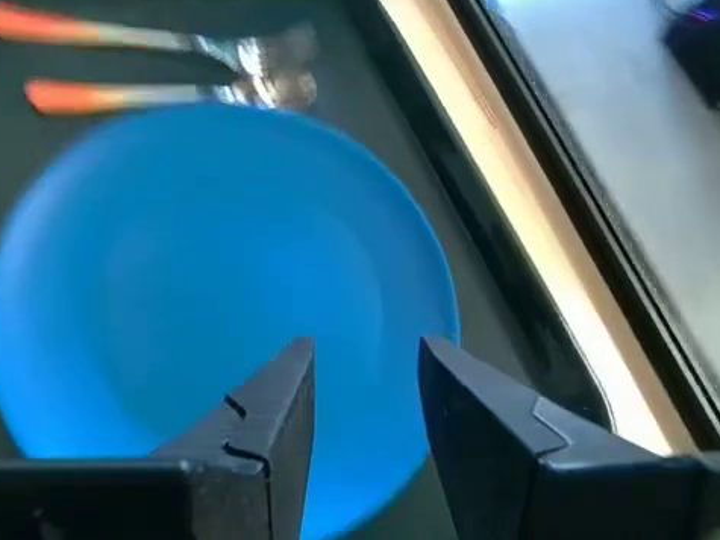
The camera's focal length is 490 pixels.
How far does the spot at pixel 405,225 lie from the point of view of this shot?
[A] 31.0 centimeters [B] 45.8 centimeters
A
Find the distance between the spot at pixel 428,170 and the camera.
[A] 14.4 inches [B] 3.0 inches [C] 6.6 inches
A
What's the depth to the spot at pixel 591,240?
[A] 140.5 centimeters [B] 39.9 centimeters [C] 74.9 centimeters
B
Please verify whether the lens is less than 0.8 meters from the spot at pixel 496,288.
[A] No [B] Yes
B
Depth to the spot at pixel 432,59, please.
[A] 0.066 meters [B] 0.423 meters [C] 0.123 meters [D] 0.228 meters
B
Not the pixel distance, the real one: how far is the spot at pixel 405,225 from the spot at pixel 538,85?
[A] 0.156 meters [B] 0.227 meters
B
